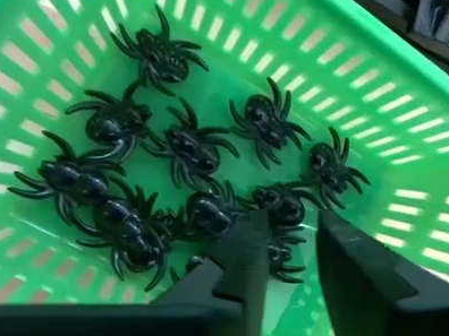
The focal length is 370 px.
wrist-cam vertical offset from the tool axis to the black plastic spider near (264,126): 21 mm up
the black plastic spider near (264,126) L/R of the gripper: Left
estimated depth of the black plastic spider near (264,126): 143 mm
